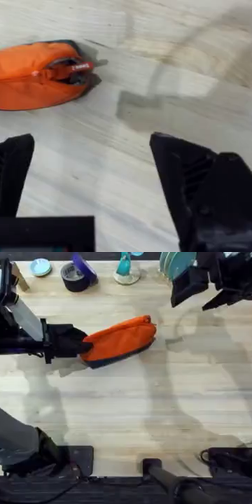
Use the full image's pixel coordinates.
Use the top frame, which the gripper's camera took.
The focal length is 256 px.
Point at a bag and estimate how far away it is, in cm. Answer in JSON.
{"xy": [15, 83], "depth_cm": 31.2}
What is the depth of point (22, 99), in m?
0.341
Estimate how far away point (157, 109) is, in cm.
33.2
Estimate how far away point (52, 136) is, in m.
0.413
